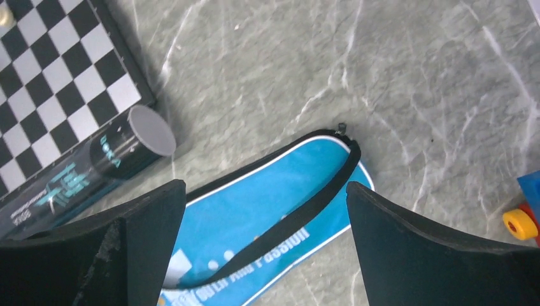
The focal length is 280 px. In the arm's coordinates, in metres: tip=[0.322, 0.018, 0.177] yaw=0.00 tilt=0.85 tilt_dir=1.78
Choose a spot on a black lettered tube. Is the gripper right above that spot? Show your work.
Black lettered tube: at (135, 140)
Spot straight below the gripper: (301, 164)
Offset right in the picture ~ -0.167 m
Offset up in the picture ~ 0.025 m
Picture right, in the arm's axes = (cos(yaw), sin(yaw)) = (cos(0.00), sin(0.00)) = (1.000, 0.000)
Picture up, in the arm's axes = (-sin(yaw), cos(yaw)) = (0.000, 1.000)
Move = offset right * picture right + offset up * picture up = -0.167 * (1.000, 0.000) + 0.025 * (0.000, 1.000) = (-0.167, 0.025) m
Target = tip + move = (0.322, 0.018) + (-0.167, 0.025) = (0.155, 0.043) m
Distance to move = sqrt((-0.167)**2 + 0.025**2) = 0.169 m
Lined up (within 0.02 m)? 0.169 >= 0.02, so no
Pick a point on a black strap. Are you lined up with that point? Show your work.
Black strap: at (304, 213)
Spot straight below the gripper: (301, 164)
Offset right in the picture ~ 0.005 m
Offset up in the picture ~ -0.048 m
Picture right, in the arm's axes = (cos(yaw), sin(yaw)) = (cos(0.00), sin(0.00)) = (1.000, 0.000)
Picture up, in the arm's axes = (-sin(yaw), cos(yaw)) = (0.000, 1.000)
Move = offset right * picture right + offset up * picture up = 0.005 * (1.000, 0.000) + (-0.048) * (0.000, 1.000) = (0.005, -0.048) m
Target = tip + move = (0.322, 0.018) + (0.005, -0.048) = (0.327, -0.030) m
Distance to move = sqrt(0.005**2 + (-0.048)**2) = 0.048 m
Lined up (within 0.02 m)? 0.048 >= 0.02, so no
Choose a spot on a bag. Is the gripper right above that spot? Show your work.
Bag: at (267, 213)
Spot straight below the gripper: (301, 164)
Offset right in the picture ~ -0.036 m
Offset up in the picture ~ -0.052 m
Picture right, in the arm's axes = (cos(yaw), sin(yaw)) = (cos(0.00), sin(0.00)) = (1.000, 0.000)
Picture up, in the arm's axes = (-sin(yaw), cos(yaw)) = (0.000, 1.000)
Move = offset right * picture right + offset up * picture up = -0.036 * (1.000, 0.000) + (-0.052) * (0.000, 1.000) = (-0.036, -0.052) m
Target = tip + move = (0.322, 0.018) + (-0.036, -0.052) = (0.286, -0.034) m
Distance to move = sqrt((-0.036)**2 + (-0.052)**2) = 0.063 m
Lined up (within 0.02 m)? 0.063 >= 0.02, so no
